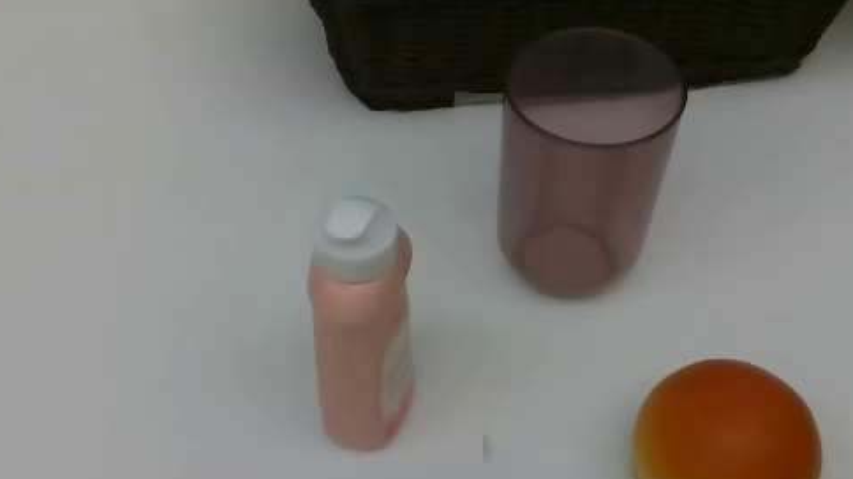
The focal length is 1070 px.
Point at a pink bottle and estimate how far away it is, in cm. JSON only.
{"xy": [362, 250], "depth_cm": 33.1}
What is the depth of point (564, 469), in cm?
41.6
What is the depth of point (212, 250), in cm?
47.7
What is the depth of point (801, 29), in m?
0.518
